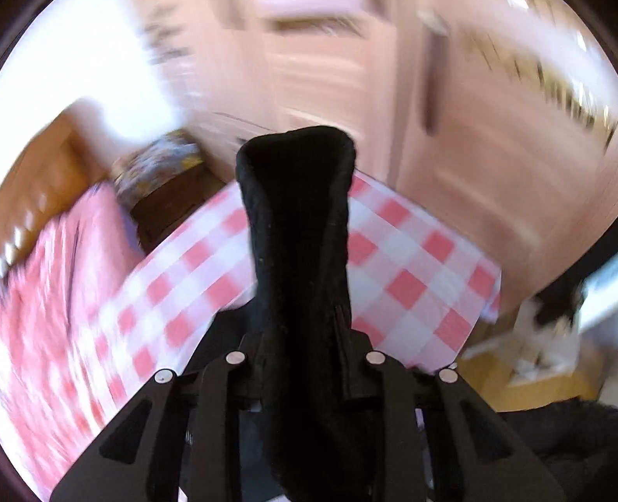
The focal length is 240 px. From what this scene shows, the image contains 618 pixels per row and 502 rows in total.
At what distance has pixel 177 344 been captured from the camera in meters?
0.35

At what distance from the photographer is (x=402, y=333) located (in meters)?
0.33

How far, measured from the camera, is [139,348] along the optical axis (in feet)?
1.16

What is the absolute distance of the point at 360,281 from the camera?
380mm

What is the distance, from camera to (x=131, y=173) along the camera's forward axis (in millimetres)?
1110

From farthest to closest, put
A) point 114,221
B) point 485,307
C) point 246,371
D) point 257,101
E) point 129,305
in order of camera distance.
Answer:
point 114,221 > point 257,101 > point 129,305 > point 485,307 > point 246,371

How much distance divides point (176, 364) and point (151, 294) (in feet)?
0.53

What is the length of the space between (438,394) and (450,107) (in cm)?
36.9

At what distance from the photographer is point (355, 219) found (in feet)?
1.45

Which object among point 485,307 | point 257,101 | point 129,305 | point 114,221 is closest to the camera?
point 485,307

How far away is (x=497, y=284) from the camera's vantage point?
36.2 cm

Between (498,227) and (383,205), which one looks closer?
(498,227)

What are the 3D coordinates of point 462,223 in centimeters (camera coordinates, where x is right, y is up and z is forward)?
(29.7, 5.5, 39.7)

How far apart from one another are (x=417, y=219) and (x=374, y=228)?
9.1 cm

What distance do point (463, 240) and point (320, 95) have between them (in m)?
0.41

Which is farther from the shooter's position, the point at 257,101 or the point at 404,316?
the point at 257,101

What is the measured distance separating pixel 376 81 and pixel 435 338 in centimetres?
42.9

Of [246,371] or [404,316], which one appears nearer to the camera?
[246,371]

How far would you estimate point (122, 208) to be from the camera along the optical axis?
101.1 cm

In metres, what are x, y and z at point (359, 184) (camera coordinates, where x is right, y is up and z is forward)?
(0.107, 0.141, 0.488)

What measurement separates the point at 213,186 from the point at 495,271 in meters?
1.67

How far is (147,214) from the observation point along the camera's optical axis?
1235 mm

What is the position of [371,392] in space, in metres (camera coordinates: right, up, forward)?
(0.020, -0.045, 0.065)
